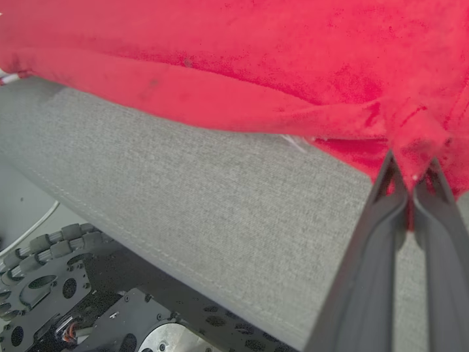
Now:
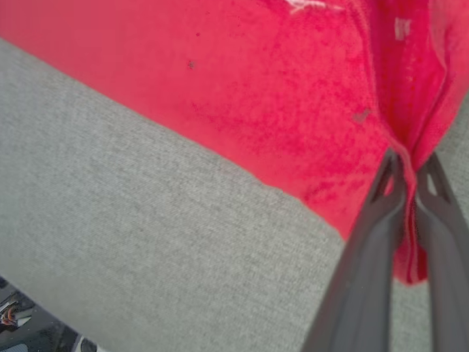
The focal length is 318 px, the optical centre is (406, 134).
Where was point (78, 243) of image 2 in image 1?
[189, 147]
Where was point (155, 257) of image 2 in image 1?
[263, 143]
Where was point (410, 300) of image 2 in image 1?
out of view
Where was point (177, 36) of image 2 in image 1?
out of view
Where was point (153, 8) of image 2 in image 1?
out of view
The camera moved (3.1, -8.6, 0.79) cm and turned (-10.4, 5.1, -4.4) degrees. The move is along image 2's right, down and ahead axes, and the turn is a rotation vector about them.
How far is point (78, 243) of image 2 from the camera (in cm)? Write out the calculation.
Same point in image 1: (189, 147)
Lens distortion: too large to triangulate
Depth by eye: about 14.9 cm
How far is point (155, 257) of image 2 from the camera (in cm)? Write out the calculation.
Same point in image 1: (263, 143)
Lens distortion: too large to triangulate
Depth by eye: about 14.2 cm
